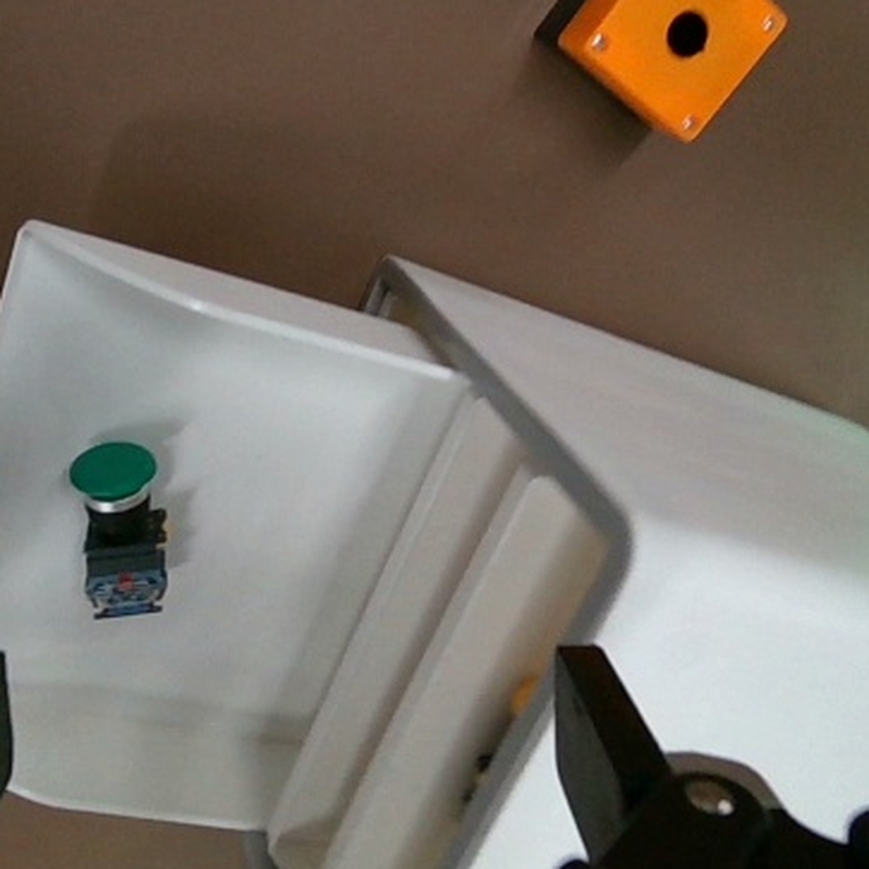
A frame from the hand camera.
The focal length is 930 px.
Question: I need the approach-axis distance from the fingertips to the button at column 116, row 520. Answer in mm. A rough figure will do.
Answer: The button at column 116, row 520: 254 mm.

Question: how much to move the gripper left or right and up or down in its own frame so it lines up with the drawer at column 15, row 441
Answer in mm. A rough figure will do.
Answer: Move the gripper 136 mm left and 24 mm down.

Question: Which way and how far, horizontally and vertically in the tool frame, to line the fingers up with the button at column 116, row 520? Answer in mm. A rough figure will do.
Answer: The alignment correction needed for the button at column 116, row 520 in the end effector's frame is 90 mm left and 59 mm down.

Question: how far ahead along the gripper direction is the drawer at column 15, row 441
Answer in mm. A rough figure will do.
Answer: 259 mm in the pointing direction.

